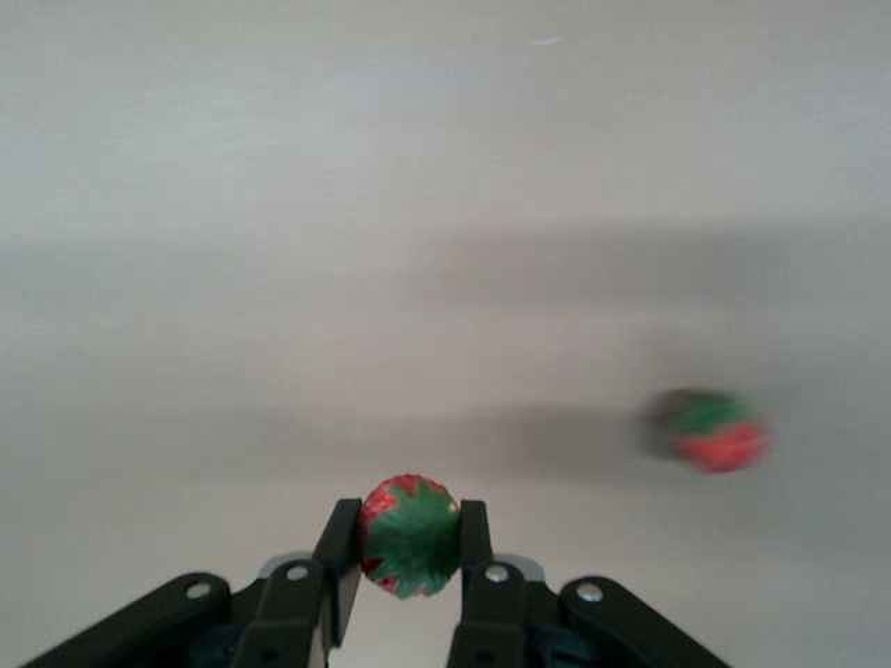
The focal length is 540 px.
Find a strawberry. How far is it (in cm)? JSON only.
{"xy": [409, 514], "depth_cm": 13.7}
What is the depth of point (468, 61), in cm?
20.8
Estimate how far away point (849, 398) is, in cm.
23.0
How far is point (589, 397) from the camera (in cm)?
24.0
